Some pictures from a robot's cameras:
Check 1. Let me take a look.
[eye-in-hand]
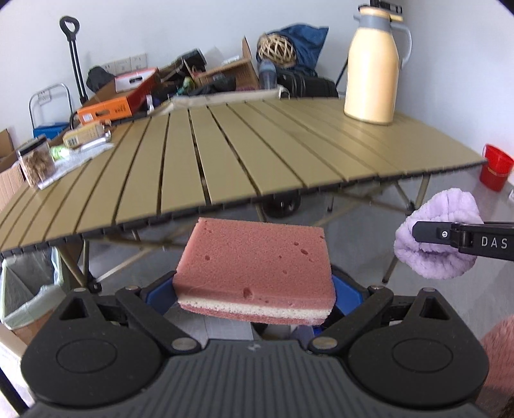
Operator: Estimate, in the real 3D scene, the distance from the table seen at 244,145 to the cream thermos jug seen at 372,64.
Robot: Looks like 15.2 inches.
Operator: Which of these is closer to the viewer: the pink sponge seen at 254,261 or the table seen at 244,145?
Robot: The pink sponge is the nearer one.
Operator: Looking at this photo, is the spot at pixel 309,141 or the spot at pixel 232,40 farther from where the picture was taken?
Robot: The spot at pixel 232,40.
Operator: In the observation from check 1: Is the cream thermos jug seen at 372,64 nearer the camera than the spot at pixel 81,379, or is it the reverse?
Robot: It's the spot at pixel 81,379.
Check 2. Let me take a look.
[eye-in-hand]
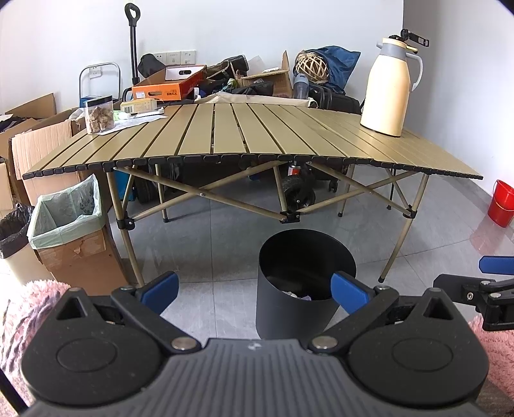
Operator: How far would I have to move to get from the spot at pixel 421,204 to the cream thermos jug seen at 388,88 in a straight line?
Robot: About 42.0 inches apart.
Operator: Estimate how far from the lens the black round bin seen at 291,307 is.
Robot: It's roughly 17.3 inches from the lens.
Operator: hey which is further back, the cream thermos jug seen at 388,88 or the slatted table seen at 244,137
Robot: The cream thermos jug is farther.
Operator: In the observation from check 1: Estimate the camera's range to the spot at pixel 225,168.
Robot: About 13.5 inches from the camera.
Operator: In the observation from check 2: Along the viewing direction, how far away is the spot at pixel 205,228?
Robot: It's 39.4 inches away.
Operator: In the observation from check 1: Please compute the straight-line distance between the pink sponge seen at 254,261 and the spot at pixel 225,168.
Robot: That's roughly 8.8 inches.
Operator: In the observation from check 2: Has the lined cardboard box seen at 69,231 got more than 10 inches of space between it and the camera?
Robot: Yes.
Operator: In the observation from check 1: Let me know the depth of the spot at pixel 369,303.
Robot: The spot at pixel 369,303 sits about 3.2 inches away.
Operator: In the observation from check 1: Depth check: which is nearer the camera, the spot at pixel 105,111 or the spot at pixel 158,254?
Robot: Looks like the spot at pixel 105,111.
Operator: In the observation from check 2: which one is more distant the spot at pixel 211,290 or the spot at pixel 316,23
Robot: The spot at pixel 316,23 is more distant.
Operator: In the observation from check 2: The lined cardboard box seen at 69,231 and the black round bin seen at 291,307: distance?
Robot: Straight line: 20.6 inches.
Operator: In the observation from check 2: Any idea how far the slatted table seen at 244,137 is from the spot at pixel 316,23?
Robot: It comes to 49.4 inches.
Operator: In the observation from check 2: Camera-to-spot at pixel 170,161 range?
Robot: It's 14.4 inches away.
